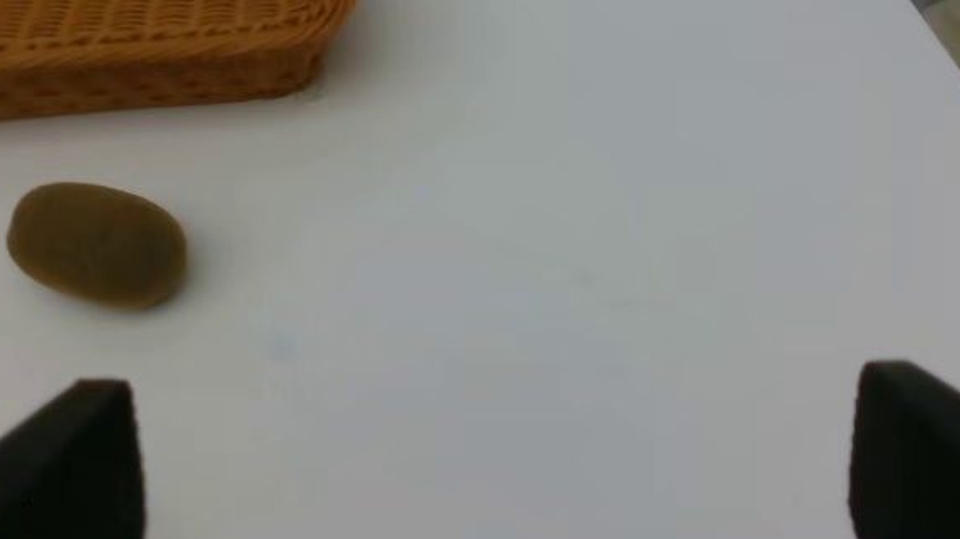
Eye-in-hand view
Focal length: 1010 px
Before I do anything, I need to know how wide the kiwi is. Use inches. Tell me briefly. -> I'd put it at 1.9 inches.
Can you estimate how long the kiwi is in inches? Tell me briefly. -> I'd say 3.0 inches.
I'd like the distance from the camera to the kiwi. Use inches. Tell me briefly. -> About 16.9 inches.
